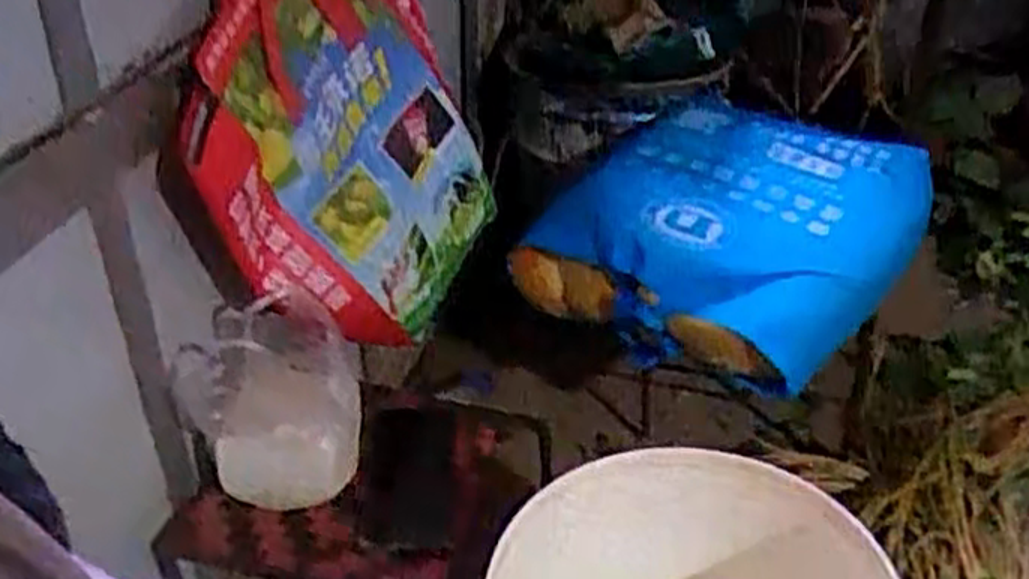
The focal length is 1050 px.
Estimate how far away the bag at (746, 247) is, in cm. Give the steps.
Edges: (554, 199), (896, 282)
Real span ≈ 36.6 cm
Span in the image = √((896 - 554)² + (282 - 199)²) = 352 px
Distance from the camera = focal length · real span / span in the image = 1050 · 36.6 / 352 = 109.2 cm
